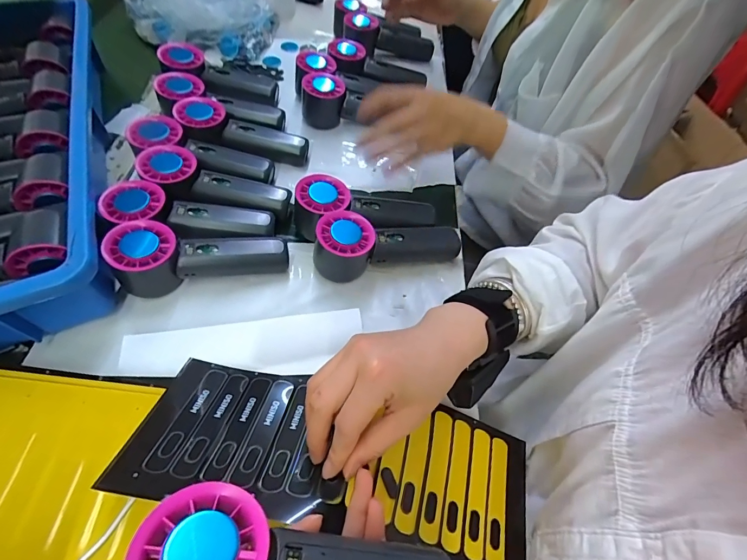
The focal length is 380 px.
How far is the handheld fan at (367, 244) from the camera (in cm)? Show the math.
Edge pixels: (314, 247), (460, 246)
Physical size ≈ 15.6 cm
Size in the image = √((460 − 314)² + (247 − 246)²) = 146 px
Depth = focal length × physical size / size in the image = 380 × 15.6 / 146 = 40.6 cm
